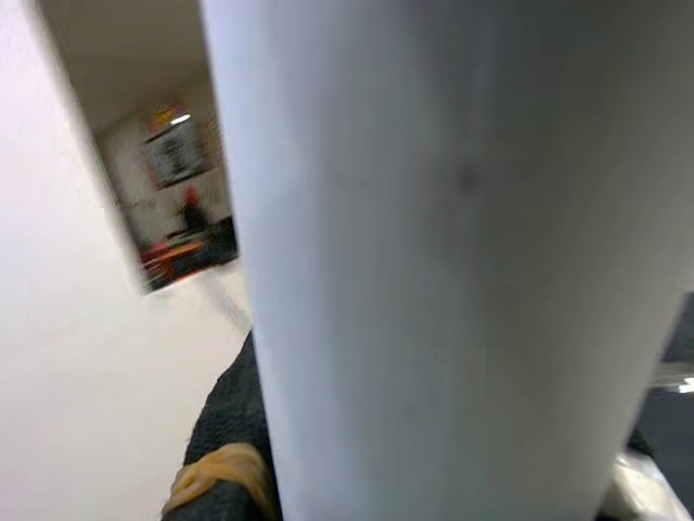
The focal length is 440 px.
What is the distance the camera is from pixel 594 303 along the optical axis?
54 mm

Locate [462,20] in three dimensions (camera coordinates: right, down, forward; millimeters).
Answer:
(11, -23, 42)

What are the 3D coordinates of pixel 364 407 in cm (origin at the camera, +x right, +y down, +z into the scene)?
(0.2, 2.0, 5.7)

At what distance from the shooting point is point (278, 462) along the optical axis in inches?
2.73

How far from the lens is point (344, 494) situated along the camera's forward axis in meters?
0.062

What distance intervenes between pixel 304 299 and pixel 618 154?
39 millimetres

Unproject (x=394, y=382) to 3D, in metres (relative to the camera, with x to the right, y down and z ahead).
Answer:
(0.006, 0.016, 0.055)

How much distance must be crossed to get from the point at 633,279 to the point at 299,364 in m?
0.045

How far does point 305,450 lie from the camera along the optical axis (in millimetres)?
64

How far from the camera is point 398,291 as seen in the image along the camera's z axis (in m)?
0.051

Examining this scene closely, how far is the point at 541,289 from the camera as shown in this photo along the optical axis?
0.166ft

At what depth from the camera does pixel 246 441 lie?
70 millimetres

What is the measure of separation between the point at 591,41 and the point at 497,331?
0.104 ft

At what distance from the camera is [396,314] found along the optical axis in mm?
52

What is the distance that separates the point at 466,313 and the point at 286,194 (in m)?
0.025

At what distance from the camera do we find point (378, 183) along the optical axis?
48mm

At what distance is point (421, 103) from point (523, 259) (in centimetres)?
2.1

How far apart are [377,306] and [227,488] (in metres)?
0.037
